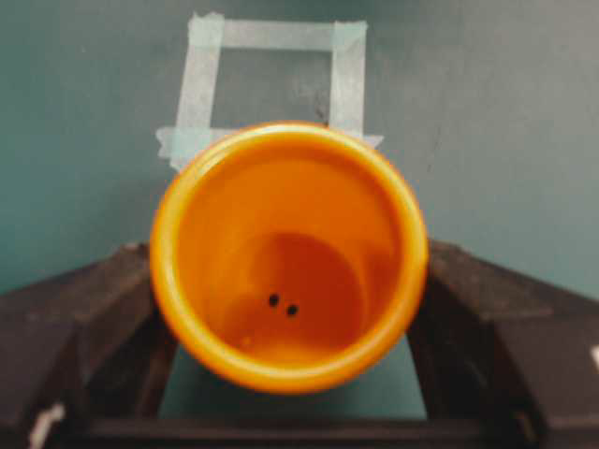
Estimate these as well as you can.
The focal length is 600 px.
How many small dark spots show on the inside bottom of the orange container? There are two small dark spots.
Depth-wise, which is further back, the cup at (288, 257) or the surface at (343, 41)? the surface at (343, 41)
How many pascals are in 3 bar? 3 bar is 300,000 pascals.
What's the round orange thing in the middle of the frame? It's an orange cup or bowl, seen from above through its open top.
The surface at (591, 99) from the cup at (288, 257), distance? 123 mm
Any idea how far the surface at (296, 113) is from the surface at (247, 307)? 75 mm
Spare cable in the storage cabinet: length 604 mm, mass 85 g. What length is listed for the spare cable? The spare cable is listed at 604 mm long.
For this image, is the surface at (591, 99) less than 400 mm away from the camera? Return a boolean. true
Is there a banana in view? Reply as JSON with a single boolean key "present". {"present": false}
